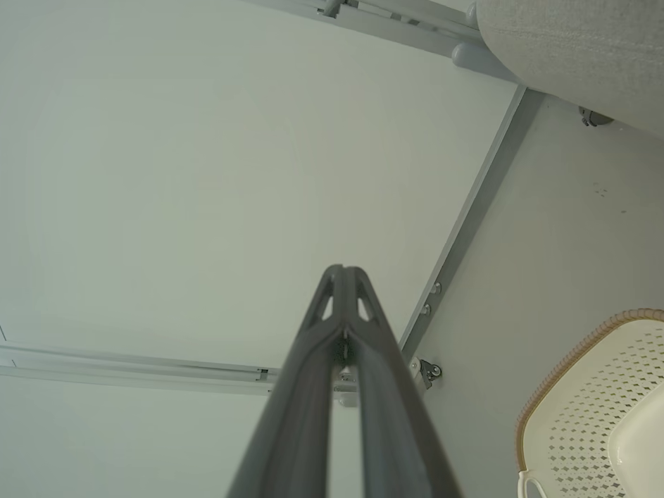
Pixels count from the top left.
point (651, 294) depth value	465 mm.
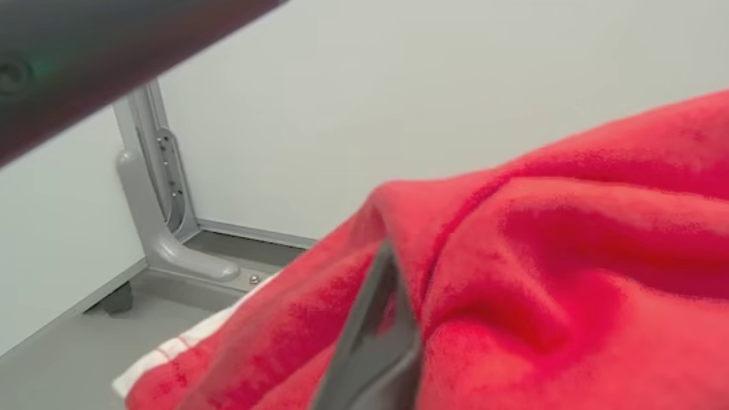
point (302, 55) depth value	880 mm.
